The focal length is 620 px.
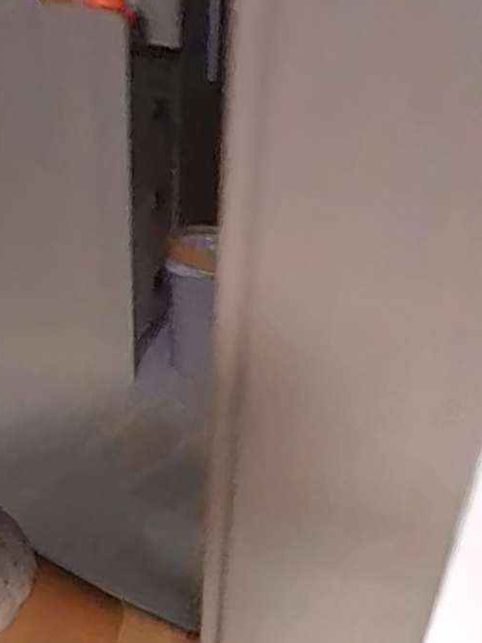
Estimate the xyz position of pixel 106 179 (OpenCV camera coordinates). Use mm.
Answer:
(-262, -267, 1382)

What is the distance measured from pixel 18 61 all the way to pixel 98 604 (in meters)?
1.125

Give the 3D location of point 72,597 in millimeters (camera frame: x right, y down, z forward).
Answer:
(-123, 205, 445)

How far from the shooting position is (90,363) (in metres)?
1.495

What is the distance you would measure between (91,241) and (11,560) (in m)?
1.095

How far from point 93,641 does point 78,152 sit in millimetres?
1105

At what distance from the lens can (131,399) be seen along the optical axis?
59.01 inches

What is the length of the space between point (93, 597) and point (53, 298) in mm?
1087

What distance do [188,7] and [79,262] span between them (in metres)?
0.591

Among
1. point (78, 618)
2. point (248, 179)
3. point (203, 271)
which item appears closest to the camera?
point (248, 179)

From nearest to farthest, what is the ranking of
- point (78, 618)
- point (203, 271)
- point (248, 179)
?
point (248, 179) → point (78, 618) → point (203, 271)

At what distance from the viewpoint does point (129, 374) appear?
1498 millimetres

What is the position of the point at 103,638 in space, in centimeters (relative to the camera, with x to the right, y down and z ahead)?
(-10.1, 23.6, 43.8)

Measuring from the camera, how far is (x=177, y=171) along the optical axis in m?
1.373

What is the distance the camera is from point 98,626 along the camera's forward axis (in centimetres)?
44.1

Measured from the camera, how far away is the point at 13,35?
50.91 inches

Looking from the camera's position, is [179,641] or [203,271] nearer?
[179,641]

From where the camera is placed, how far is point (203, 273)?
4.715 ft

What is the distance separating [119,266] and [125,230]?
0.078 m

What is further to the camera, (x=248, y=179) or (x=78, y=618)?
(x=78, y=618)

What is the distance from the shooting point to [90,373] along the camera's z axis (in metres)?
1.499

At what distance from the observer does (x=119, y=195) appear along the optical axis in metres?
1.401
